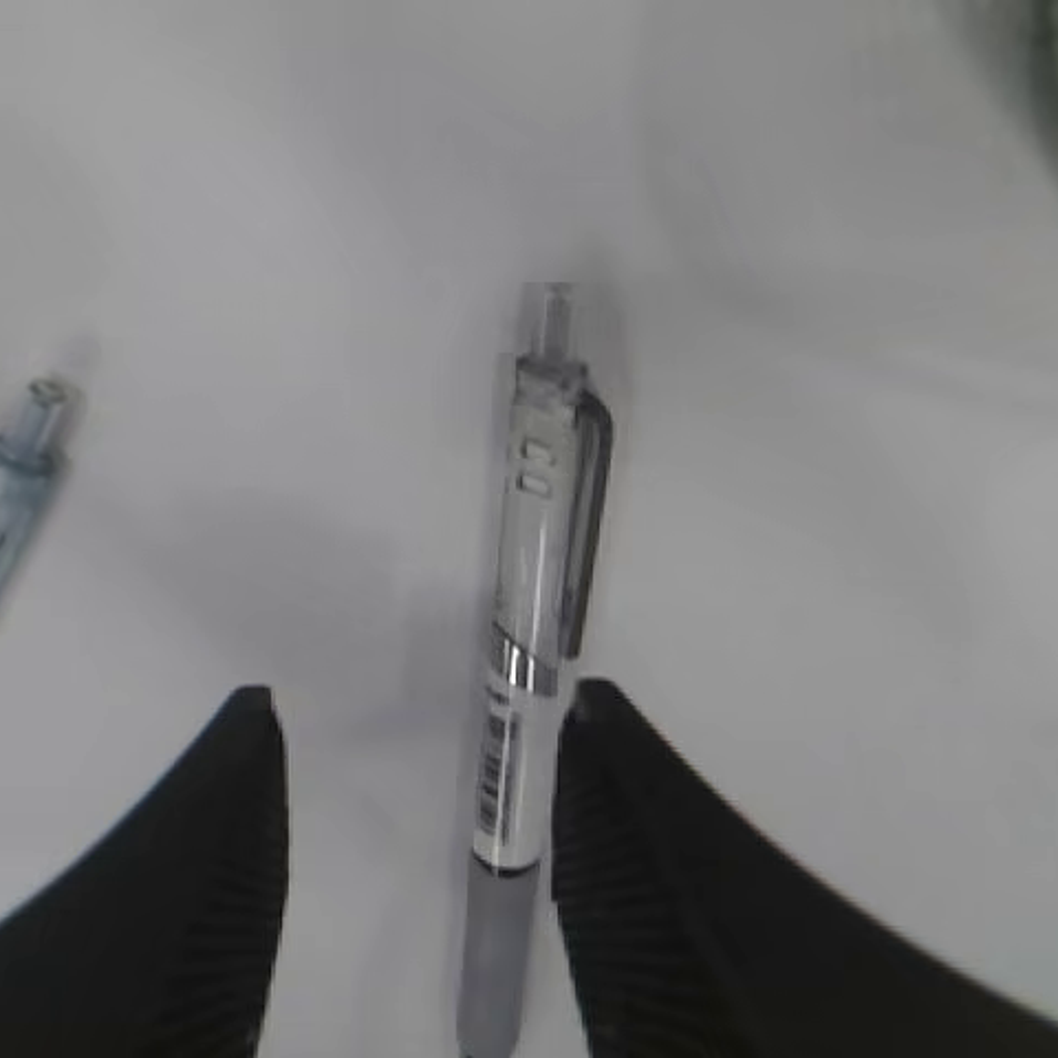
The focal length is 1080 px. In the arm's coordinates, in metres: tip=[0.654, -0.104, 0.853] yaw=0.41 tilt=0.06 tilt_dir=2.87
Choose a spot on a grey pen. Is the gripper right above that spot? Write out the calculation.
Grey pen: pixel (560, 424)
Spot straight below the gripper: (423, 515)
Error right in the image ≈ 0.021 m
Error up in the image ≈ 0.017 m
Image right, in the arm's axes = (cos(yaw), sin(yaw)) = (cos(0.41), sin(0.41)) = (0.917, 0.399)
Image up, in the arm's axes = (-sin(yaw), cos(yaw)) = (-0.399, 0.917)
Move = error right * image right + error up * image up = 0.021 * (0.917, 0.399) + 0.017 * (-0.399, 0.917) = (0.012, 0.024) m
New position = tip + move = (0.654, -0.104) + (0.012, 0.024) = (0.666, -0.080) m
Distance to move = sqrt(0.012^2 + 0.024^2) = 0.027 m
Lined up (within 0.02 m)? 0.027 >= 0.02, so no
